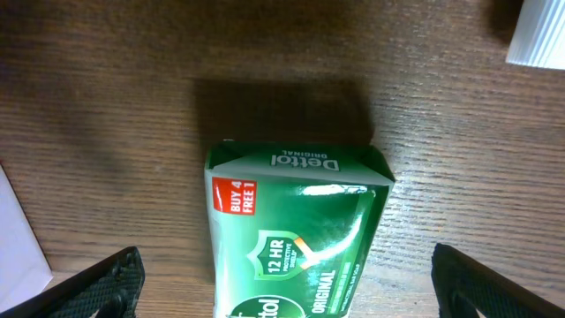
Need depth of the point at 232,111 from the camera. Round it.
10 centimetres
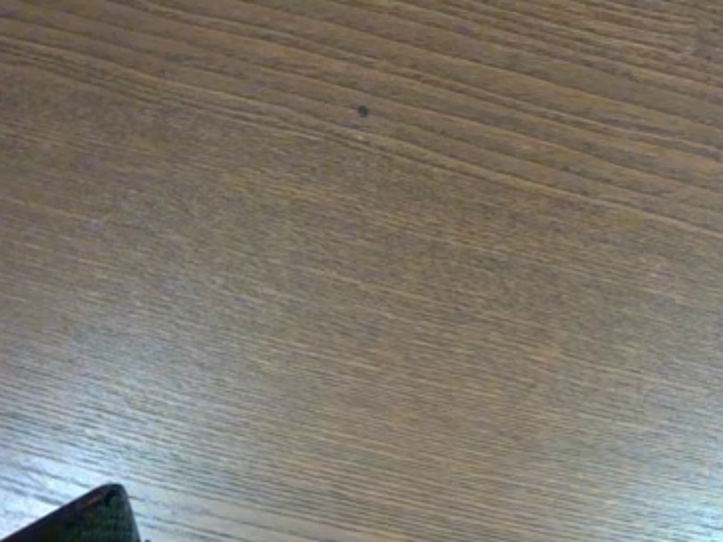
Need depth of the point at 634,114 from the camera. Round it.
20 centimetres
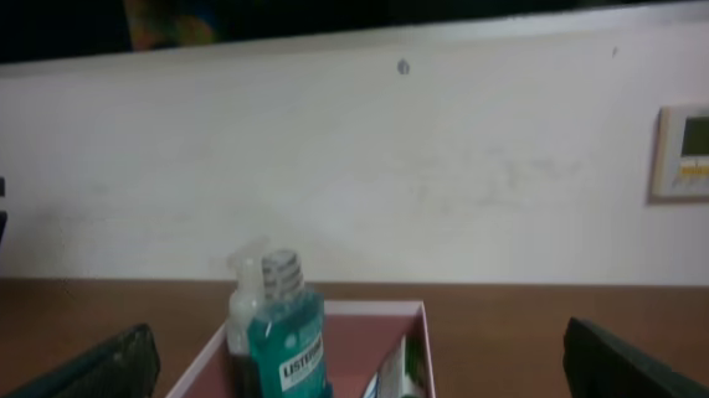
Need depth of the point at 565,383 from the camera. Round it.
41 centimetres
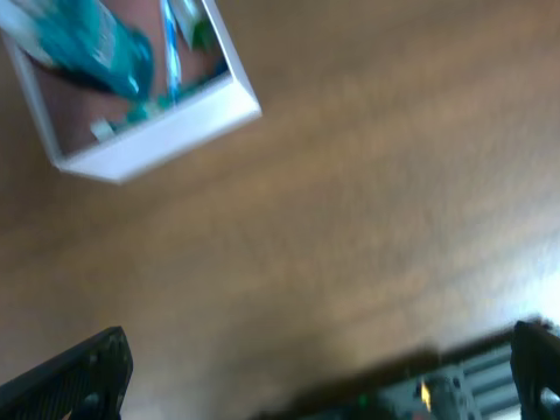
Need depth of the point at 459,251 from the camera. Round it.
37 centimetres
